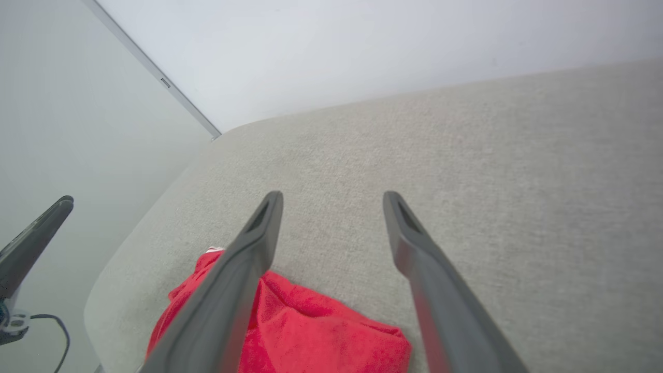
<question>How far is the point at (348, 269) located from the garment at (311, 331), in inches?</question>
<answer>2.5 inches</answer>
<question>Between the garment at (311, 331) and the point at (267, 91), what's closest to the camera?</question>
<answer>the garment at (311, 331)</answer>
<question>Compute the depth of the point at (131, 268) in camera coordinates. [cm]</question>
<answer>39.6 centimeters</answer>
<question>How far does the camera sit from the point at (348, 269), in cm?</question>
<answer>21.3 centimeters</answer>
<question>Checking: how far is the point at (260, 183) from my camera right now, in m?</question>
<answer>0.373 meters</answer>
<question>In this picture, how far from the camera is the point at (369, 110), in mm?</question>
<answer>394 millimeters</answer>
